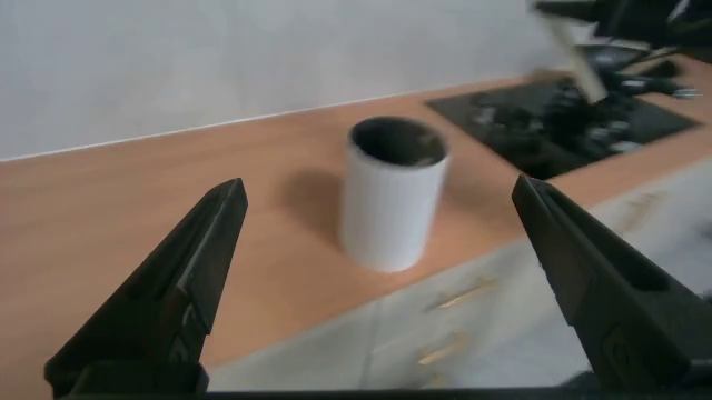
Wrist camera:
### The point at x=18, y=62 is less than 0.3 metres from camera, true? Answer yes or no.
No.

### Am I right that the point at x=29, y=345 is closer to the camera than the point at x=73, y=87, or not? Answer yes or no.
Yes.

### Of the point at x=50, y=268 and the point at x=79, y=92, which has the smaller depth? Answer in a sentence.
The nearer one is the point at x=50, y=268.

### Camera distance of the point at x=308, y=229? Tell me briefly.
About 0.628 metres from the camera.

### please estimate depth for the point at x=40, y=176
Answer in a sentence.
It's about 0.663 metres away.

